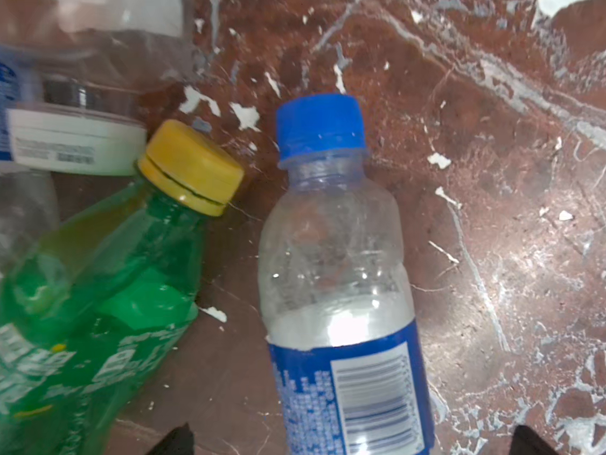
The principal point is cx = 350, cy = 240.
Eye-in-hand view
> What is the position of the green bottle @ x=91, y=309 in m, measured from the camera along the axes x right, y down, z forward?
(-0.079, 0.019, 0.110)
